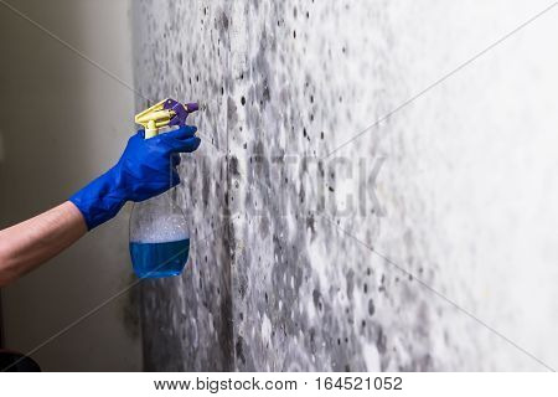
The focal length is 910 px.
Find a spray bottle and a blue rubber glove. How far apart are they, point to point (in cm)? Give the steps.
Spray bottle: at (161, 209), depth ~ 143.6 cm
Blue rubber glove: at (135, 174), depth ~ 126.9 cm
Gap in the image plane ~ 5.3 cm
Depth gap = 143.6 - 126.9 = 16.7 cm
Straight-line distance = sqrt(gap in the image plane**2 + depth gap**2) = sqrt(5.3**2 + 16.7**2) = 17.5 cm
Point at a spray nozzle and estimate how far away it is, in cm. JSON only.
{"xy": [164, 115], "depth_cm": 124.6}
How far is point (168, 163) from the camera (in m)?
1.26
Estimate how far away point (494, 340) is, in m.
0.95
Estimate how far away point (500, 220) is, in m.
0.94
